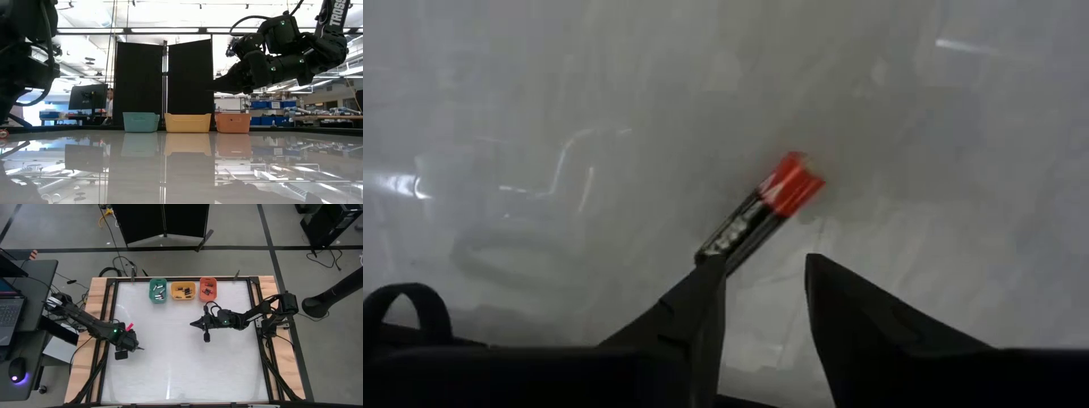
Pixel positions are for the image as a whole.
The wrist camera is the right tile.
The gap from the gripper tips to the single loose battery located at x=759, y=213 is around 0.02 meters.
